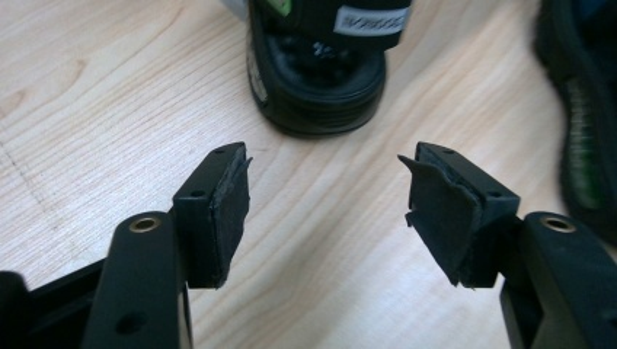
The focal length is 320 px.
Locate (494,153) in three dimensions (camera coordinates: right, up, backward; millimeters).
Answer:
(105, 12, -177)

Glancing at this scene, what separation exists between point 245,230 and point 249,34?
9.7 cm

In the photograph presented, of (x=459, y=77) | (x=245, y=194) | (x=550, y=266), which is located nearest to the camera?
(x=550, y=266)

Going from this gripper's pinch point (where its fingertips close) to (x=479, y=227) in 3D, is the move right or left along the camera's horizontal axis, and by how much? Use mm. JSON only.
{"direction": "right", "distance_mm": 37}

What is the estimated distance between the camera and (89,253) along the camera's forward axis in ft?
0.47

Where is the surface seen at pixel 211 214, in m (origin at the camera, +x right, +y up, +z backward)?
(-0.023, -0.010, -0.076)

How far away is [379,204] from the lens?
162mm

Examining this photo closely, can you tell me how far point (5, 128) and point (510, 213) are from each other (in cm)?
22.1

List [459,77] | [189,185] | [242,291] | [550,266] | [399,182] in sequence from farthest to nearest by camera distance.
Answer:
[459,77] > [399,182] > [242,291] > [189,185] > [550,266]

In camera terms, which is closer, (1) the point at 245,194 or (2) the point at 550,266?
(2) the point at 550,266

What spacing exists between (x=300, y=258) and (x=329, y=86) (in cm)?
8.1

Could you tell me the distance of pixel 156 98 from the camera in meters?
0.17

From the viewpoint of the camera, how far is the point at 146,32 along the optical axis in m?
0.19

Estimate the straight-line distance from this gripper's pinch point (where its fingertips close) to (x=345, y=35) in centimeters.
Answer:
5.1

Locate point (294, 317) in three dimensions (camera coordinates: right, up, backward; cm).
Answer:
(-0.6, -6.4, -14.0)

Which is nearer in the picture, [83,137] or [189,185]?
[189,185]

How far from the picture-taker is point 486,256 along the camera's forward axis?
7.9 cm

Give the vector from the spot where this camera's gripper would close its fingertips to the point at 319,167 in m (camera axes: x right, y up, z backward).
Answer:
(0.001, -0.001, -0.058)

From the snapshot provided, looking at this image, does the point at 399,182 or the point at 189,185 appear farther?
the point at 399,182

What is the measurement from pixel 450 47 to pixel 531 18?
7.1 cm

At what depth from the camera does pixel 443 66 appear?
19.6 cm

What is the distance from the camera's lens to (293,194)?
160mm

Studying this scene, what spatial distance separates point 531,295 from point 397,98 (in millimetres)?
137

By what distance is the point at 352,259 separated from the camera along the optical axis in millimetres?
151

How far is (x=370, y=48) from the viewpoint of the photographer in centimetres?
12.7

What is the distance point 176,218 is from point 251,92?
11.7 cm

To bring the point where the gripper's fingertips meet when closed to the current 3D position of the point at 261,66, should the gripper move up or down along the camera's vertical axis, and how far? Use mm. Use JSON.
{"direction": "up", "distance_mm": 47}
